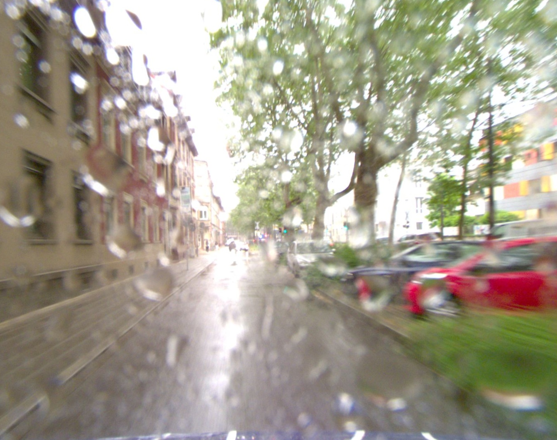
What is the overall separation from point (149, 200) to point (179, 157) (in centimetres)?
1102

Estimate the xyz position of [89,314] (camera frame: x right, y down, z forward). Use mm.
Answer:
(-4376, 2147, 8049)

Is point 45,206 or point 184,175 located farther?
point 184,175

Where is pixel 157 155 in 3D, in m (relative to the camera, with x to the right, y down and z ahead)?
(-7.00, -3.64, 20.90)

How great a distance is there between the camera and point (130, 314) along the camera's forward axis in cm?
819

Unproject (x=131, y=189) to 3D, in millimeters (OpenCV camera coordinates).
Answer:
(-6410, -1285, 15669)

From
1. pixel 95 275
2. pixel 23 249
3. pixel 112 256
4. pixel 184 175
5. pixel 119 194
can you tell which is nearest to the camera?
pixel 23 249

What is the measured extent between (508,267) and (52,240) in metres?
9.72

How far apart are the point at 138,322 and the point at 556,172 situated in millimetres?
39050

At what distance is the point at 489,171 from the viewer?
21.9 meters

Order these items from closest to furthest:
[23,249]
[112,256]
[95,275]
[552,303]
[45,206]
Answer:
[552,303], [23,249], [45,206], [95,275], [112,256]

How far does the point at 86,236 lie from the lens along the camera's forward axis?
1081 centimetres

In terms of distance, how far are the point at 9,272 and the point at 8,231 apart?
809 mm

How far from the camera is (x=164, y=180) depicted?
77.3 feet

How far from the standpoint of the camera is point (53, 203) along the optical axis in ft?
28.5

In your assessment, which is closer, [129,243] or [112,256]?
[112,256]

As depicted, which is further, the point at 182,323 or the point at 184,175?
the point at 184,175

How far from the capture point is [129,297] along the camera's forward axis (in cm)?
1051

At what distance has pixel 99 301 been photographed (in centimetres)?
980

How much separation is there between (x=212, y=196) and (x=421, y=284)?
63.1 metres

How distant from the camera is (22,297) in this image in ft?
23.1

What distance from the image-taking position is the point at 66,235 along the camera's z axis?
931cm

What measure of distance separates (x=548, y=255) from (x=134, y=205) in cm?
1416
